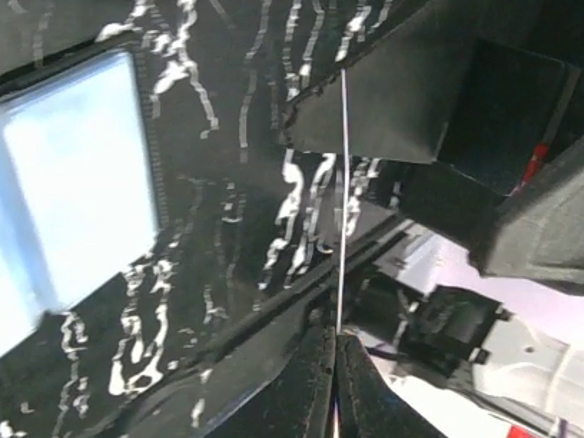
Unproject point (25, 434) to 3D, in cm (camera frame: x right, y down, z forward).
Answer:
(-12.7, 10.3, 30.0)

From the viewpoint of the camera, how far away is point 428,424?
8.3cm

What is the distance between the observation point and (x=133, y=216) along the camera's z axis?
285 mm

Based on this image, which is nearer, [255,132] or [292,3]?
[292,3]

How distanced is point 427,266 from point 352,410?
29.73 inches

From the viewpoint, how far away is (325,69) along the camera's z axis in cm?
39.7

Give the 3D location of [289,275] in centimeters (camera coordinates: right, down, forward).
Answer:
(-0.1, 4.4, 47.8)

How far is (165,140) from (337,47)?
149 mm

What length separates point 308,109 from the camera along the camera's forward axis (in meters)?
0.194

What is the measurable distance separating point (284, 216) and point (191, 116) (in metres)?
0.140

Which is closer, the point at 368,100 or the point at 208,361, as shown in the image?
the point at 368,100

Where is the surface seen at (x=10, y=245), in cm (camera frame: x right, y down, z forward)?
(-10.3, 1.0, 23.6)

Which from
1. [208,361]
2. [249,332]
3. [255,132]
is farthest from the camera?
[249,332]

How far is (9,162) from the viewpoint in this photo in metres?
0.221

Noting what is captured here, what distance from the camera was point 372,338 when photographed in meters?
0.590

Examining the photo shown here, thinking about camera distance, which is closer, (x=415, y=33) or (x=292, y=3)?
(x=415, y=33)

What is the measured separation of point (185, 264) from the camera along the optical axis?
1.162ft

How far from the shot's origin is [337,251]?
54.0 cm

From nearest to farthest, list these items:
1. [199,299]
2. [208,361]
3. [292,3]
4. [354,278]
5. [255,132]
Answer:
1. [292,3]
2. [255,132]
3. [199,299]
4. [208,361]
5. [354,278]

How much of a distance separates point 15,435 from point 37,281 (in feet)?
0.305

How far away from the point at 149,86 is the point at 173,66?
0.016m

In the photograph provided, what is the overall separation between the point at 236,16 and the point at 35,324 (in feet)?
0.549

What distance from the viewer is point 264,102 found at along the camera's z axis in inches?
14.00
